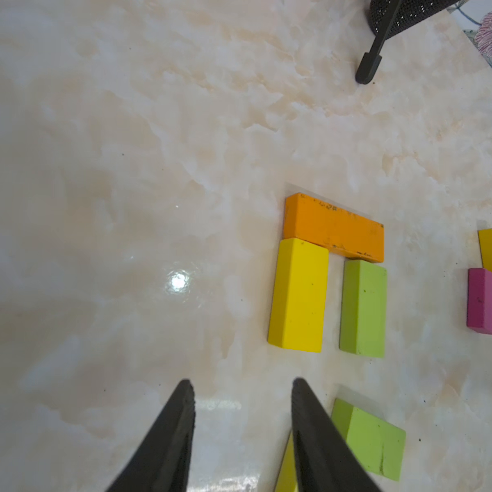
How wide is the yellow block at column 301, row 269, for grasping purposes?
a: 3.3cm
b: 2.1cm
a: 3.3cm
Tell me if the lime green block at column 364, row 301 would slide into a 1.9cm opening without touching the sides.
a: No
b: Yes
a: No
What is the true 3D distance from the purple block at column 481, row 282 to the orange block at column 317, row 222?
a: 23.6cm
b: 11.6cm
a: 23.6cm
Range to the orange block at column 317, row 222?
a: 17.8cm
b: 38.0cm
a: 17.8cm
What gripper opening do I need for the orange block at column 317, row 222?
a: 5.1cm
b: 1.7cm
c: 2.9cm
c: 2.9cm
